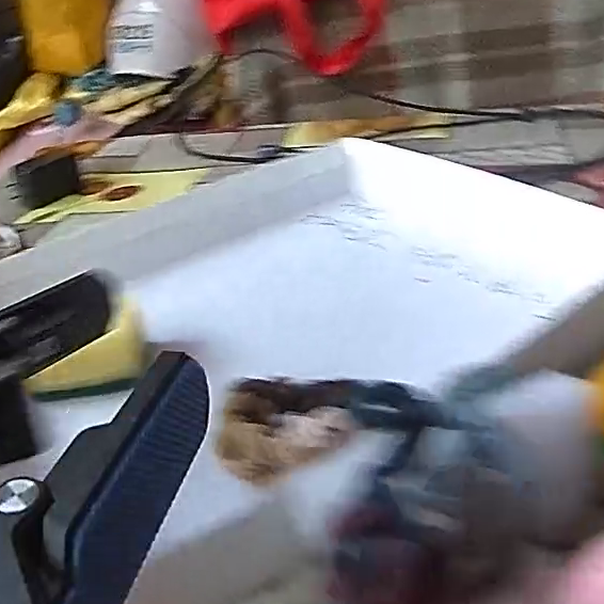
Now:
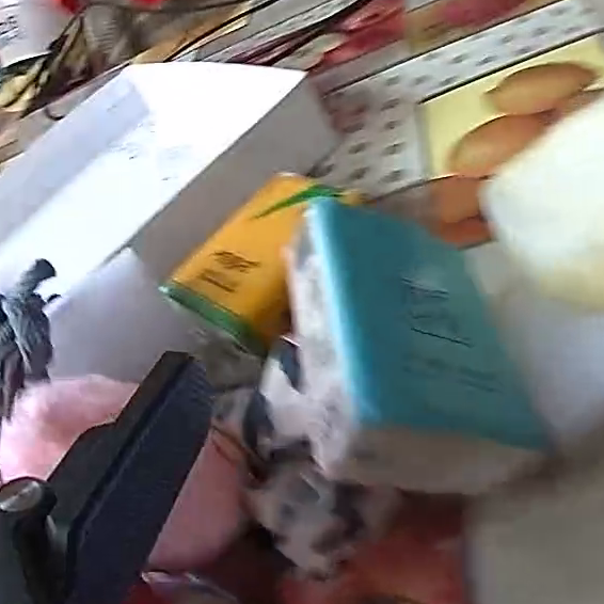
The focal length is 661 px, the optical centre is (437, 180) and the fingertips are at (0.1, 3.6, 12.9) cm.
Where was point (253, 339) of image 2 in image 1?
out of view
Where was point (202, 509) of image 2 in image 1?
out of view
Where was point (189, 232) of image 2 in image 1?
[571, 363]
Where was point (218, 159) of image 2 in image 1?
[600, 294]
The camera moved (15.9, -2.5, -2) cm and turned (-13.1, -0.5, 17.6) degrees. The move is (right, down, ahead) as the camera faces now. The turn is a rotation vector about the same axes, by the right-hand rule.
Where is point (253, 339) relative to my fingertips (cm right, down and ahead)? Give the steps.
Match in image 1: out of view, so can't triangulate
Depth by eye: about 21.0 cm
Right of the camera: about -6.1 cm
Down from the camera: about 5.3 cm
From the fingertips = (right, down, depth) - fingertips = (-6.1, 5.3, 21.0) - (0.1, 3.6, 12.9) = (-6.2, 1.7, 8.1) cm
Would closing now pinch that exact spot? no
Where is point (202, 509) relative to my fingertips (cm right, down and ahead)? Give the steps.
Match in image 1: out of view, so can't triangulate
Depth by eye: about 13.4 cm
Right of the camera: about -5.5 cm
Down from the camera: about 7.7 cm
From the fingertips = (right, down, depth) - fingertips = (-5.5, 7.7, 13.4) - (0.1, 3.6, 12.9) = (-5.6, 4.1, 0.5) cm
Would closing now pinch that exact spot? no
